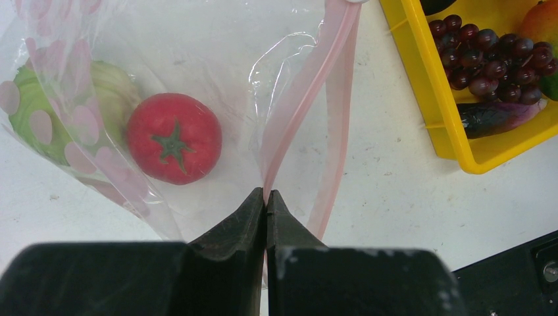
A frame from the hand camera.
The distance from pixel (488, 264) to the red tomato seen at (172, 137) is 43.9 cm.
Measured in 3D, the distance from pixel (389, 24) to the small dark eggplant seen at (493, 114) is 16.1 cm.
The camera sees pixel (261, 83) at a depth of 32.3 cm.
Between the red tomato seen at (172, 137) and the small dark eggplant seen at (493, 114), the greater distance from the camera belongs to the small dark eggplant.
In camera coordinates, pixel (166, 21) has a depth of 30.2 cm.
